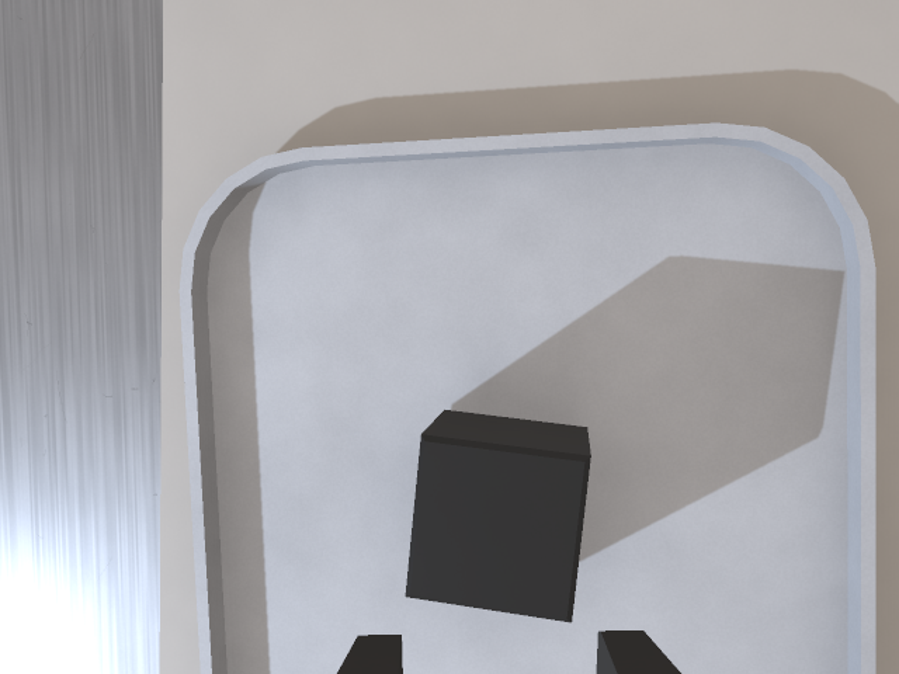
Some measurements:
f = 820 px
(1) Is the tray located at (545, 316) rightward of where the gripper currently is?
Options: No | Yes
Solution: Yes
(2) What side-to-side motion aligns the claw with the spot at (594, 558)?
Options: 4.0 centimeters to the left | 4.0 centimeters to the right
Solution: 4.0 centimeters to the right
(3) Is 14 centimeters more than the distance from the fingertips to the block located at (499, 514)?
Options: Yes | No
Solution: Yes
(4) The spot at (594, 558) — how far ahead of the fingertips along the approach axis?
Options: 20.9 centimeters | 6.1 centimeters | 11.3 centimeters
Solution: 11.3 centimeters
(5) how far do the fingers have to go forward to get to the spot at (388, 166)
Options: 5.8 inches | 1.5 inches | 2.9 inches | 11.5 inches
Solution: 5.8 inches
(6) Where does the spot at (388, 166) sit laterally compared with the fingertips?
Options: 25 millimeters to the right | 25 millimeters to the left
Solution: 25 millimeters to the left
